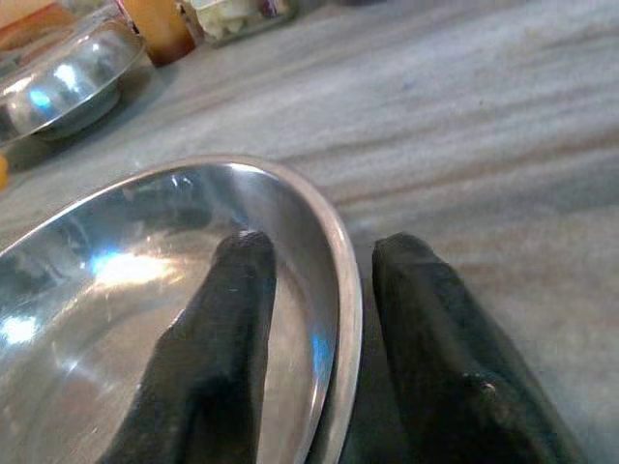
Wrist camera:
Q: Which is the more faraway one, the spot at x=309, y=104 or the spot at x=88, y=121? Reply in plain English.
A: The spot at x=88, y=121 is further away.
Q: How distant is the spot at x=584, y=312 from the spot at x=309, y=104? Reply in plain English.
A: roughly 6.1 inches
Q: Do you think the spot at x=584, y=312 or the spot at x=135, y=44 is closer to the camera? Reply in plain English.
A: The spot at x=584, y=312 is the nearer one.
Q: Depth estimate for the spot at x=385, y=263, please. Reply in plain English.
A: The depth is 3.8 inches.
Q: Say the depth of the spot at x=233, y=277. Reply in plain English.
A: 3.0 inches.
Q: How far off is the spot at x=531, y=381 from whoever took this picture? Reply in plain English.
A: About 2.6 inches.
